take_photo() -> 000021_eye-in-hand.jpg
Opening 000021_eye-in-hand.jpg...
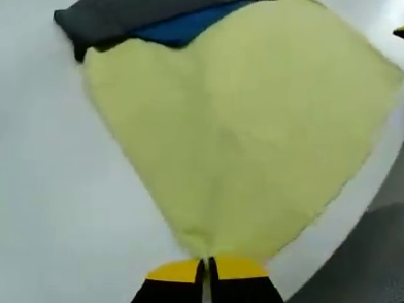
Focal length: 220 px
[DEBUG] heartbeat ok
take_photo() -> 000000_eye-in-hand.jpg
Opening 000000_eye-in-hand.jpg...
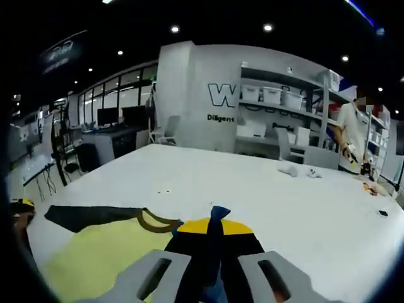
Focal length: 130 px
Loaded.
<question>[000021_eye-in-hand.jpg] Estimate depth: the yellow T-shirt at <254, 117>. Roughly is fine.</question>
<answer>16 cm</answer>
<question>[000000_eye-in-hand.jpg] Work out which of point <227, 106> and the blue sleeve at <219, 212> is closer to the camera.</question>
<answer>The blue sleeve at <219, 212></answer>
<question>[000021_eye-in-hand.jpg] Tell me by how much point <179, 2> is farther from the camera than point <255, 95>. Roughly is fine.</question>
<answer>5 cm</answer>
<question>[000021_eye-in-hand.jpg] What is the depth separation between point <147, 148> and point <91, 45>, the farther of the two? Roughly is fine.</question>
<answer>3 cm</answer>
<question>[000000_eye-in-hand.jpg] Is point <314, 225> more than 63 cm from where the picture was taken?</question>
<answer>No</answer>
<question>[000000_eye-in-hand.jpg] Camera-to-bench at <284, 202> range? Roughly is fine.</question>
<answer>44 cm</answer>
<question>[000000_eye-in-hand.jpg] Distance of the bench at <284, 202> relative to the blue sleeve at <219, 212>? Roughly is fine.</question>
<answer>43 cm</answer>
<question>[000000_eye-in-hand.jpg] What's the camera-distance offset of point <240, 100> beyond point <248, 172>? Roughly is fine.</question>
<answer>105 cm</answer>
